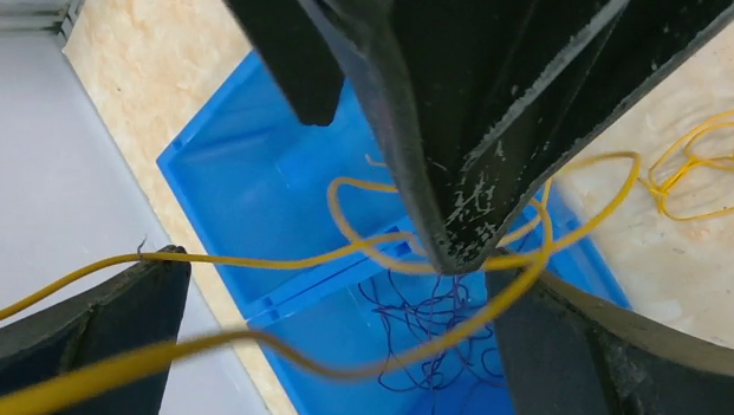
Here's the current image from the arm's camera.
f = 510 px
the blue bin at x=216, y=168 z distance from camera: 435 mm
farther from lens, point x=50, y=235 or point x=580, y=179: Point x=50, y=235
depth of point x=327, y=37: 65 mm
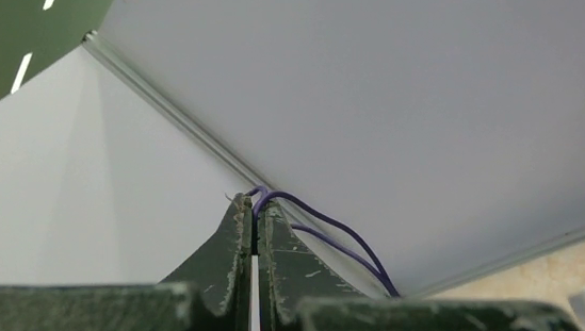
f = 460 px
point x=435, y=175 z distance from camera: 932 mm
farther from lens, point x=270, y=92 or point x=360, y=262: Point x=360, y=262
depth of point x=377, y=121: 894 mm
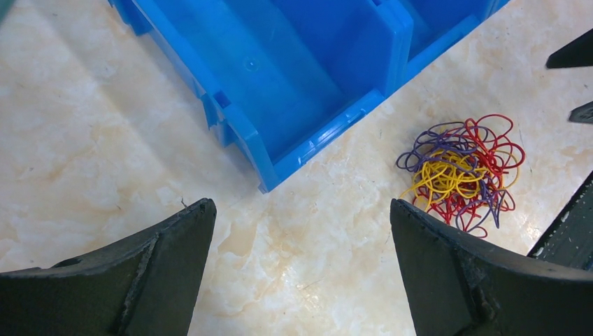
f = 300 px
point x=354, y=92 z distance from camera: 310 mm
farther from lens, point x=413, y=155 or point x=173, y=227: Point x=413, y=155
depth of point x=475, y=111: 374 mm
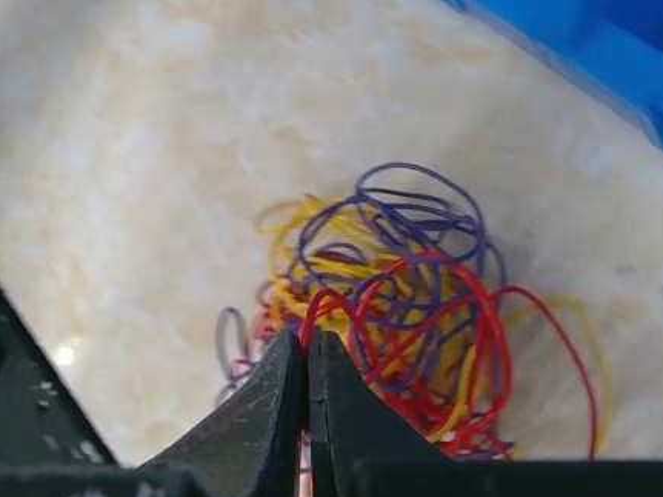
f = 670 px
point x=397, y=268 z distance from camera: 242 mm
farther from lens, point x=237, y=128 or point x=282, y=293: Point x=237, y=128
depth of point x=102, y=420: 337 mm
